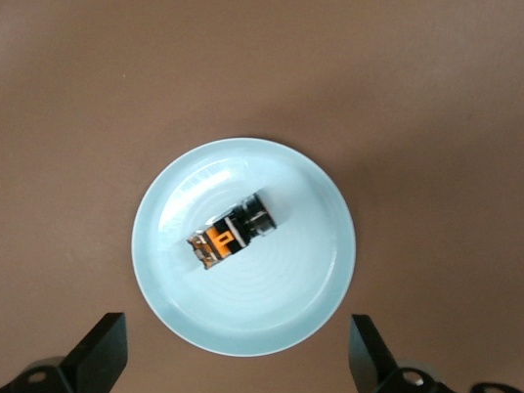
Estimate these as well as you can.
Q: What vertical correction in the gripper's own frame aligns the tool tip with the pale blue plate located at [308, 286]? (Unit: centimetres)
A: Down 3.5 cm
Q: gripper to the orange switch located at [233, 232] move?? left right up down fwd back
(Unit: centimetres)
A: Left 1.2 cm, up 2.0 cm and forward 13.2 cm
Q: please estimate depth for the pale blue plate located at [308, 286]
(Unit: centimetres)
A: 33.0 cm
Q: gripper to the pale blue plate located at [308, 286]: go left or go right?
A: Right
